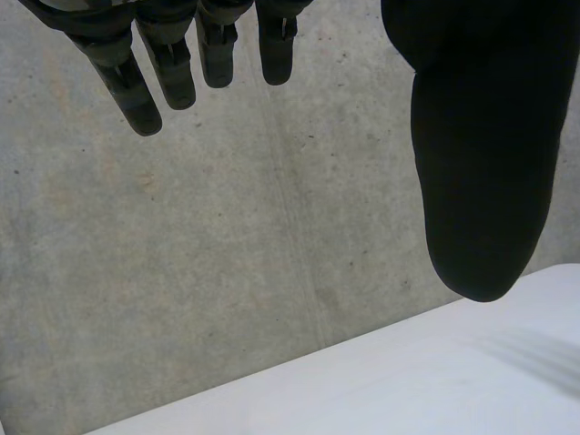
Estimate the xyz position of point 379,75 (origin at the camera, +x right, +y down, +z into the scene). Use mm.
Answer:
(188, -298, 750)

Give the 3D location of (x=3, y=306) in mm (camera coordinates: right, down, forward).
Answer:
(-480, 149, 594)

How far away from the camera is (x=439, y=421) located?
45.3 cm

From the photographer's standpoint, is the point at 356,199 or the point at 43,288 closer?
the point at 43,288

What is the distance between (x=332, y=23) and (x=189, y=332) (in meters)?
0.67

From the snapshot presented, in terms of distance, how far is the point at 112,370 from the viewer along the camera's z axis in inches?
25.04

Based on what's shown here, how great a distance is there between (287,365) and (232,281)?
19.8 cm

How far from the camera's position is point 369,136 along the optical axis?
0.75 meters

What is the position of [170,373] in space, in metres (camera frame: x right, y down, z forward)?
(-0.222, 0.291, 0.660)

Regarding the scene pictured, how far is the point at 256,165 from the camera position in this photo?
0.69 m

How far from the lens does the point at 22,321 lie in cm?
60.1

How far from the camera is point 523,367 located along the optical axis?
518 millimetres

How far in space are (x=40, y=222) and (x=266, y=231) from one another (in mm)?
391

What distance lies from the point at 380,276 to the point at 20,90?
0.74 metres

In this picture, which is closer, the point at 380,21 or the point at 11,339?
the point at 11,339

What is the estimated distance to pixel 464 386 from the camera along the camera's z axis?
1.665ft

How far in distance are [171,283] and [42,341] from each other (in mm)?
232

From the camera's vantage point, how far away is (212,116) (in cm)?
67.0

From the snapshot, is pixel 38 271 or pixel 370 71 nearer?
pixel 38 271

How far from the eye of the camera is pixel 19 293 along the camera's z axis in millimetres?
599

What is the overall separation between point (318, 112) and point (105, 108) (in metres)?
0.39
